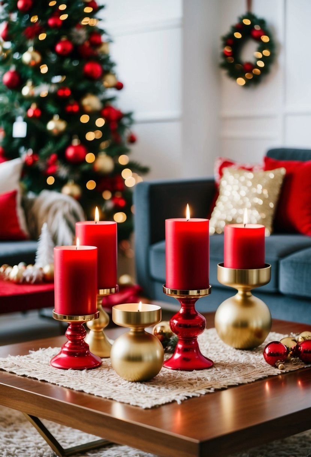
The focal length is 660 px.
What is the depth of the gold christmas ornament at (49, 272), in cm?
270.9
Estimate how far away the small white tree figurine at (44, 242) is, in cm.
284.8
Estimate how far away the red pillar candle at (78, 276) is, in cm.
135.0
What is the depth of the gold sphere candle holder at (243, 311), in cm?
153.3
